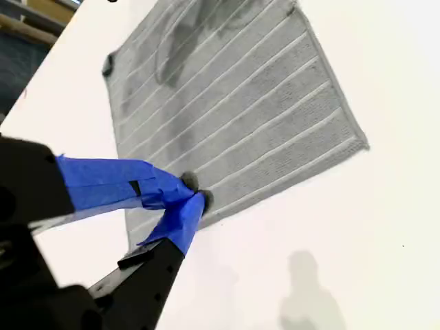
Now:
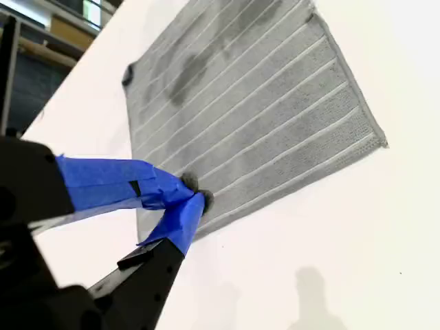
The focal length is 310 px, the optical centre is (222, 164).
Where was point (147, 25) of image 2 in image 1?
[124, 11]
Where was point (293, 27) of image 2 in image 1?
[275, 20]
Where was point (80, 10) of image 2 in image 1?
out of view
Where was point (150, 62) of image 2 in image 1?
[130, 52]
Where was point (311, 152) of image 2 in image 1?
[295, 153]
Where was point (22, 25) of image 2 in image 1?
out of view
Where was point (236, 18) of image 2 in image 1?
[216, 8]
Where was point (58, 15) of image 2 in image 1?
out of view
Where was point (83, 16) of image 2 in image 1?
out of view
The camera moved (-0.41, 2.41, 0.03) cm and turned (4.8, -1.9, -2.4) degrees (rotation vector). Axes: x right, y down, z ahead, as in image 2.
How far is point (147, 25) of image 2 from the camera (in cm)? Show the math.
Same point in image 1: (124, 11)
Lens distortion: small
With the camera's turn undone = (124, 11) rotated by (-4.8, 1.9, 2.4) degrees = (144, 40)
Disparity in y = 40 − 25 = 15 px
Pixels from centre = 40 − 164 = -124 px
Depth = (focal length × move down − pixels from centre × move ahead) ÷ disparity = (310 × 2.41 − (-124) × 0.03) ÷ 15 = (747.1 − (-3.72)) ÷ 15 = 750.82 ÷ 15 = 50.1 cm
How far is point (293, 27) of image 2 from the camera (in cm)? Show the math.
Same point in image 1: (275, 20)
Lens distortion: small
With the camera's turn undone = (275, 20) rotated by (-4.8, 1.9, 2.4) degrees = (289, 52)
Disparity in y = 52 − 27 = 25 px
Pixels from centre = 52 − 164 = -112 px
Depth = (focal length × move down − pixels from centre × move ahead) ÷ disparity = (310 × 2.41 − (-112) × 0.03) ÷ 25 = (747.1 − (-3.36)) ÷ 25 = 750.46 ÷ 25 = 30.0 cm
